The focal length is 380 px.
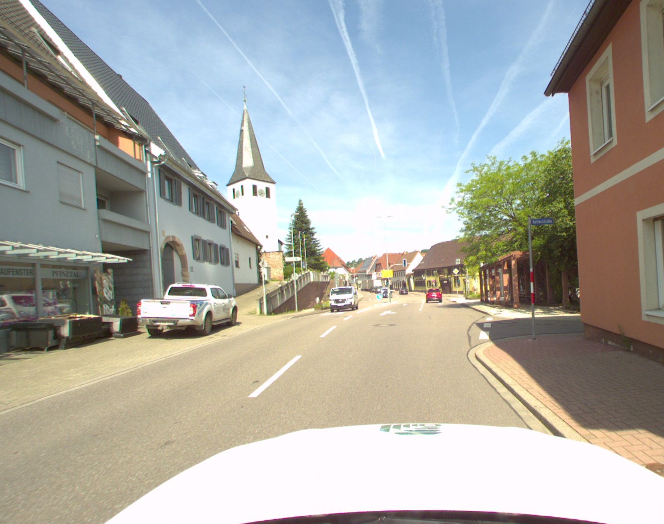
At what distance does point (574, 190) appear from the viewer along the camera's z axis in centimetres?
784

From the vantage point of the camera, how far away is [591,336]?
24.0ft

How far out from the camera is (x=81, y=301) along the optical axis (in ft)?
49.2

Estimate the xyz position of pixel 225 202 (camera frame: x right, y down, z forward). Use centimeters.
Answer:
(-739, -422, 3016)

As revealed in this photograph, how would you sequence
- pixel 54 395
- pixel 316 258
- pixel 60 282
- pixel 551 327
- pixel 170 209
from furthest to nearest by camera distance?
1. pixel 316 258
2. pixel 170 209
3. pixel 60 282
4. pixel 551 327
5. pixel 54 395

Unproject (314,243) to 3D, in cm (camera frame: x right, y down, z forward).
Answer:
(-272, -343, 7658)

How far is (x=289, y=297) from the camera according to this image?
31.1m

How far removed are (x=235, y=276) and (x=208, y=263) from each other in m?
6.64

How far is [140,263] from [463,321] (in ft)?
48.4

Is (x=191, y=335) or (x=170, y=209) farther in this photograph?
(x=170, y=209)

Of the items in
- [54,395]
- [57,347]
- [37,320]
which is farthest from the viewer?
[37,320]

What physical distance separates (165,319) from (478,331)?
386 inches

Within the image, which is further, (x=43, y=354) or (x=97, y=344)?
(x=97, y=344)

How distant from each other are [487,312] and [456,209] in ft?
26.9

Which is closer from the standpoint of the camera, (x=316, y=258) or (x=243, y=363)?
(x=243, y=363)

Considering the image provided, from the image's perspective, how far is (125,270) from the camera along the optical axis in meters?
19.3

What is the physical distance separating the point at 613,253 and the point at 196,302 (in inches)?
473

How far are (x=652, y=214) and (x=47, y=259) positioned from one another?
14907 millimetres

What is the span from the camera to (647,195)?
492cm

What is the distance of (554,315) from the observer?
583 inches

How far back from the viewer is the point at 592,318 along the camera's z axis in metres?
7.11

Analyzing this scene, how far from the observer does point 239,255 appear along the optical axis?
1388 inches

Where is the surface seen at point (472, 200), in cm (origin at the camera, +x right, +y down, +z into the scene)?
(941, -406, 2396)
